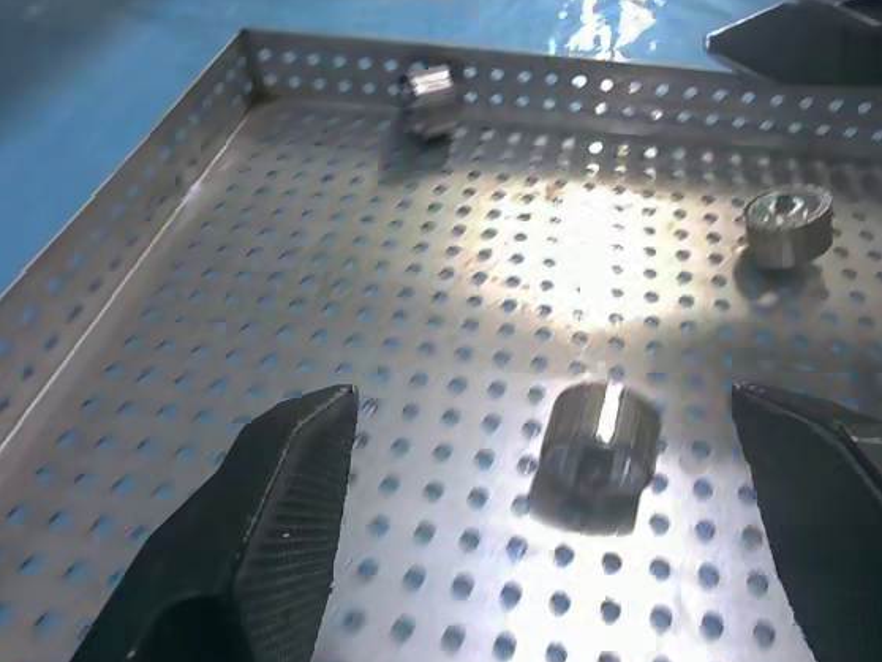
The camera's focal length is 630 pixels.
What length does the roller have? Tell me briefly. Maybe 4.9 centimetres.
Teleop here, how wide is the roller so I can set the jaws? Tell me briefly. Roughly 3.4 centimetres.
